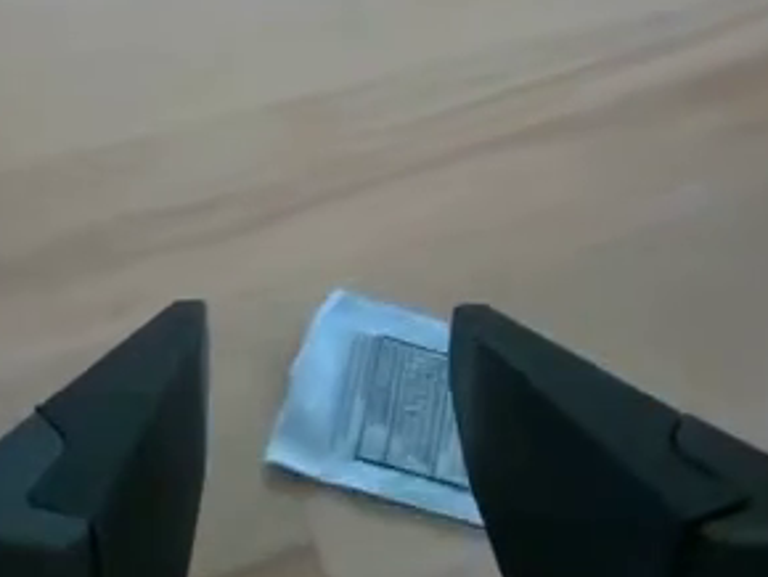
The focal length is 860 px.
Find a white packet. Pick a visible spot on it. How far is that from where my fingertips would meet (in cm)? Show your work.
Where the fingertips would meet: at (342, 346), depth ≈ 11.0 cm
White packet: at (366, 427), depth ≈ 14.3 cm
Forward = object depth - fingertip depth = 14.3 - 11.0 = 3.3 cm
Right of the fingertips ≈ 0.7 cm
Down from the fingertips ≈ 1.9 cm
Total distance = √(forward² + right² + down²) = √(3.3² + 0.7² + 1.9²) = 3.9 cm
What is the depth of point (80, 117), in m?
0.158
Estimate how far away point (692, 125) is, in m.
0.177
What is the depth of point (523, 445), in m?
0.084
